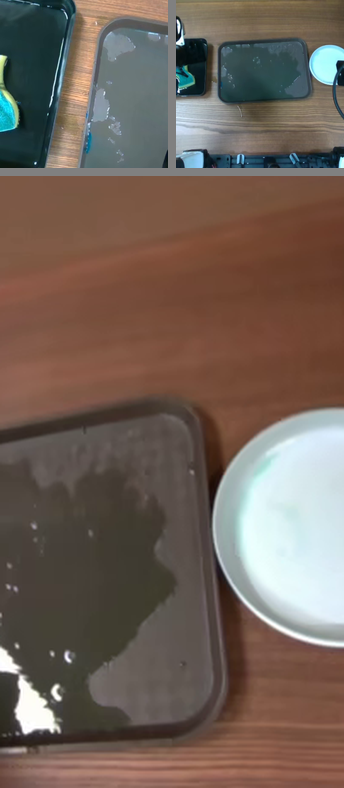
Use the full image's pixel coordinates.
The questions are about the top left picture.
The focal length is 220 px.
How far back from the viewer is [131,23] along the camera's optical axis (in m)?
0.363

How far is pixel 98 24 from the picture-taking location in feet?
1.191

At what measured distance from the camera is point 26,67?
1.104ft

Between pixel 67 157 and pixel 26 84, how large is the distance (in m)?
0.130

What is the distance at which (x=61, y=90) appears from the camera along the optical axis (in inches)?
12.67

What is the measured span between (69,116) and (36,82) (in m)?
0.075

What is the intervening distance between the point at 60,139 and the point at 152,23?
0.767ft

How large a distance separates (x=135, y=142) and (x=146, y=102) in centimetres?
6.4

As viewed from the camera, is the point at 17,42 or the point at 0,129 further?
the point at 17,42

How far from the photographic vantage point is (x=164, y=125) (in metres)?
0.364

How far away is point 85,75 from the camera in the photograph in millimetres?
353

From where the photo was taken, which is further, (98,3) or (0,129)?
(98,3)

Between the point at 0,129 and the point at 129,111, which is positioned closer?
the point at 0,129

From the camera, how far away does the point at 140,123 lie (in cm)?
35.9

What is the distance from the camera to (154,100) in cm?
36.5

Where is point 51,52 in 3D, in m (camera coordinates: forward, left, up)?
(0.344, 0.052, 0.050)

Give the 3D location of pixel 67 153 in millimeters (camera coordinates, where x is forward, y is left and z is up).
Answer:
(339, 27, -108)
